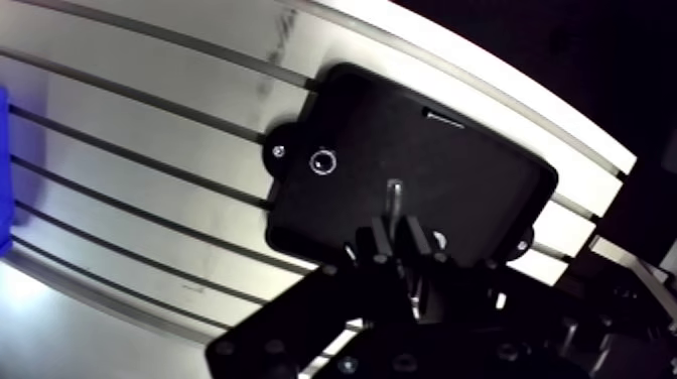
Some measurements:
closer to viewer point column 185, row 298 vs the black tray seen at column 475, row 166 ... The black tray seen at column 475, row 166.
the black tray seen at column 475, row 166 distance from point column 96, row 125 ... 29.7 cm.
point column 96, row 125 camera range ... 26.5 cm.
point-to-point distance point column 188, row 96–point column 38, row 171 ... 17.6 cm.
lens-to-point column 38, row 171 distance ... 28.4 cm.
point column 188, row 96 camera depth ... 25.7 cm.
